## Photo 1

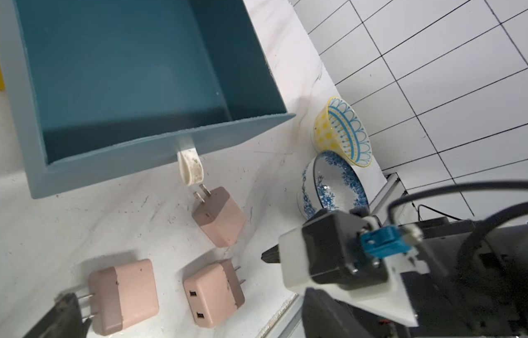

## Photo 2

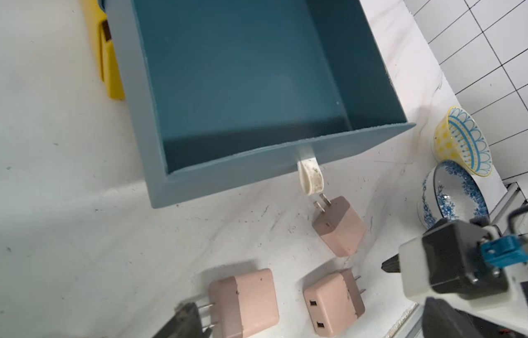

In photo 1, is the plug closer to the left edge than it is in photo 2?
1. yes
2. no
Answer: 1. yes
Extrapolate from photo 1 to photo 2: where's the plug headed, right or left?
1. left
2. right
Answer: 2. right
